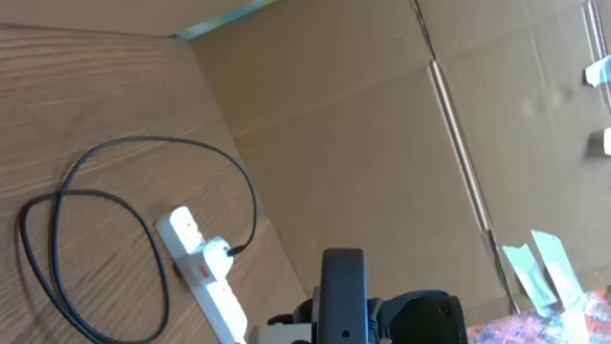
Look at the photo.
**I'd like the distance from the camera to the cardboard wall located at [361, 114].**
94.4 cm

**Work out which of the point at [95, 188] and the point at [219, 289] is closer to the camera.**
the point at [95, 188]

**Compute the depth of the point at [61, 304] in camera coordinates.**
43.4 cm

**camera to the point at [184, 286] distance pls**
62.6 cm

